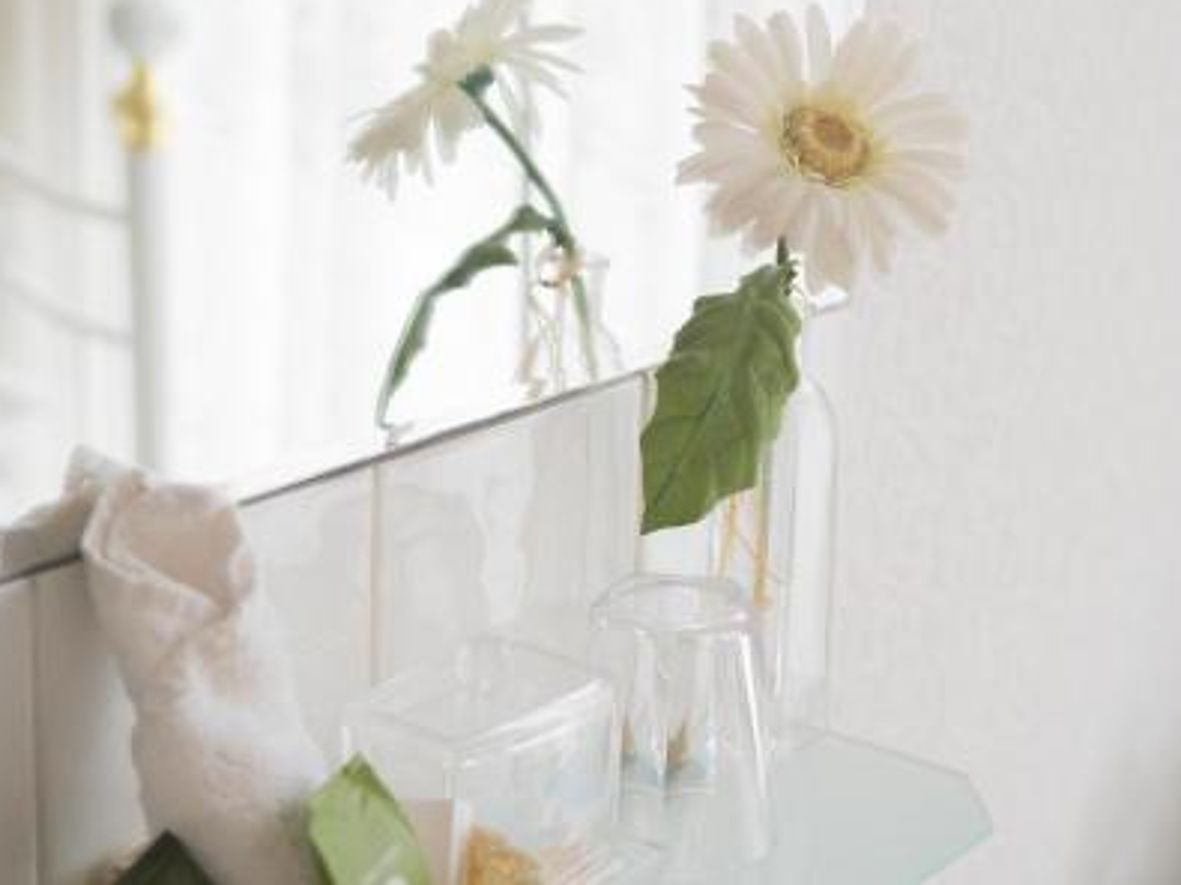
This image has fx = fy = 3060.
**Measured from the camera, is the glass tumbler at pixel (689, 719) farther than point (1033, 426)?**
No.

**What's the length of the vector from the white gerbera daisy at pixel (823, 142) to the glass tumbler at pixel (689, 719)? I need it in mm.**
208

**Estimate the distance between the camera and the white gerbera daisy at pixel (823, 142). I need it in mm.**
1021

